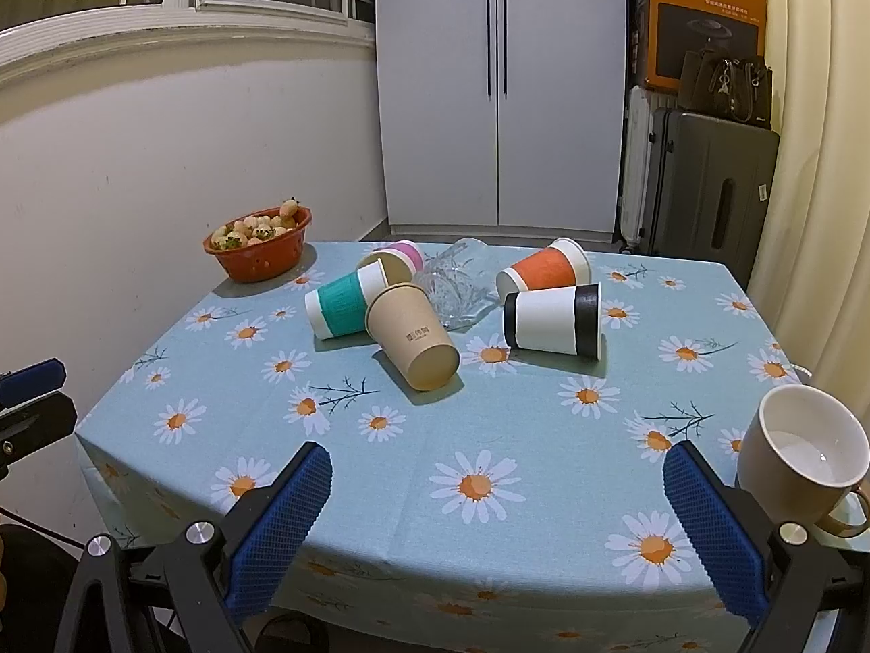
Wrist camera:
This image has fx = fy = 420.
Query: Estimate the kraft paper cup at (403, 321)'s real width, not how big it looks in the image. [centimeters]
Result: Approx. 5.4 centimeters.
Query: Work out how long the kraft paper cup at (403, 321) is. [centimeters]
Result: Approx. 10.4 centimeters.
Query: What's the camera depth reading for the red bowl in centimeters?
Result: Approx. 52.7 centimeters.
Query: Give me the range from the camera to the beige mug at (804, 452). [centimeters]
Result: Approx. 25.2 centimeters.
